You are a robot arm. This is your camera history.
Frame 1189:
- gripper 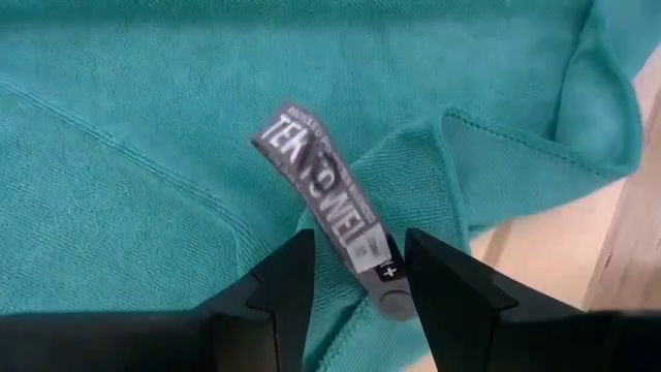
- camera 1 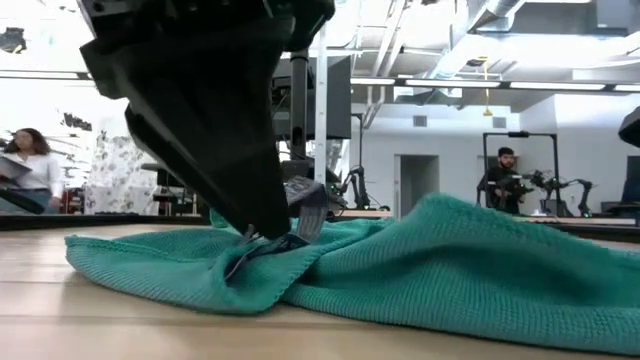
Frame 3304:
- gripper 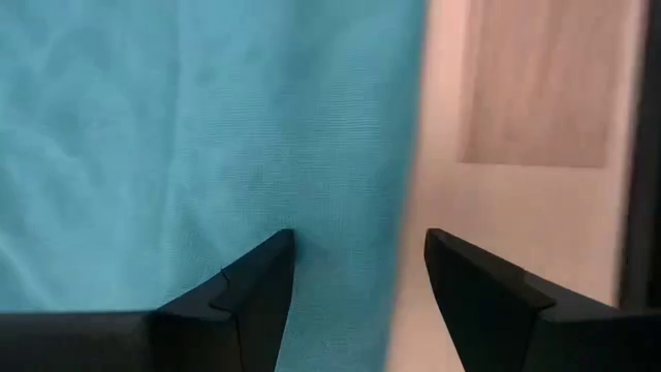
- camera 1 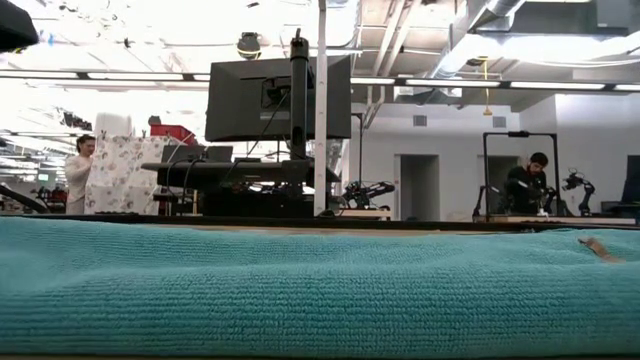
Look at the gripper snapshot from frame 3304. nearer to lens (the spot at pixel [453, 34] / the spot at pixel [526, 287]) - The spot at pixel [526, 287]
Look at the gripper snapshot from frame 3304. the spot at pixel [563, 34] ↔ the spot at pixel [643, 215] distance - 7 centimetres
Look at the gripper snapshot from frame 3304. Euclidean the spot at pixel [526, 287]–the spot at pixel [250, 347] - 6 centimetres
